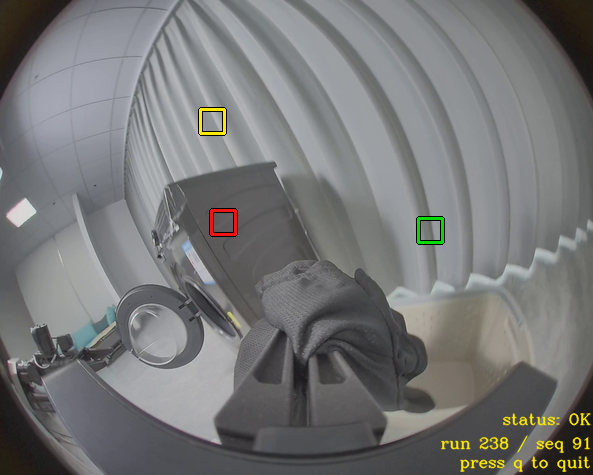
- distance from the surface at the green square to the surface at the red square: 765 millimeters
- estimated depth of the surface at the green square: 556 millimeters
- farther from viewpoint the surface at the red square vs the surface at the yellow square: The surface at the yellow square
